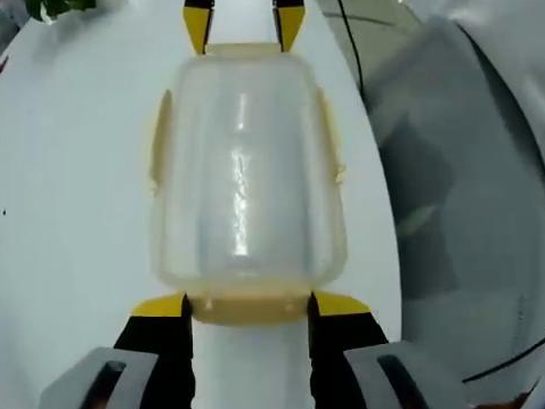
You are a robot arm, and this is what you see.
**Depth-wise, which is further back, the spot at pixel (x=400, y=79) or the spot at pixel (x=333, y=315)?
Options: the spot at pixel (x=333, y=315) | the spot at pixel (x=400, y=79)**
the spot at pixel (x=400, y=79)

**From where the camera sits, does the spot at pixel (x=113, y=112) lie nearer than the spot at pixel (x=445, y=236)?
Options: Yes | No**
No

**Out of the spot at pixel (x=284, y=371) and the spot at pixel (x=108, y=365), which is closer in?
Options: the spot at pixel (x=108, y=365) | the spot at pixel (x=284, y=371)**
the spot at pixel (x=108, y=365)

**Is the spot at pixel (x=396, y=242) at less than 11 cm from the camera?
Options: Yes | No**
No

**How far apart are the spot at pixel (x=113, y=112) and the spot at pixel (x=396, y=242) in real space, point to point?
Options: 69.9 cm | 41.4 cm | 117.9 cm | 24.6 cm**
41.4 cm

